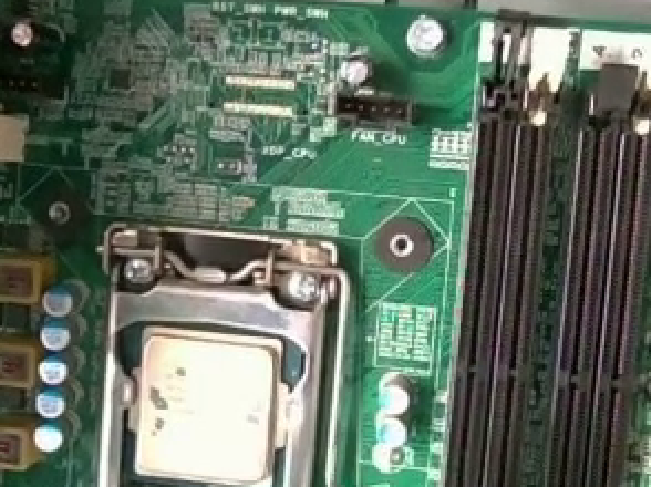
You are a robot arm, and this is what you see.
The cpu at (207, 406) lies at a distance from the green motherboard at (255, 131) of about 5.9 centimeters.
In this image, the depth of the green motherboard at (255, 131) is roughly 18.6 centimeters.
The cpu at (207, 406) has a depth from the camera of 18.6 centimeters.
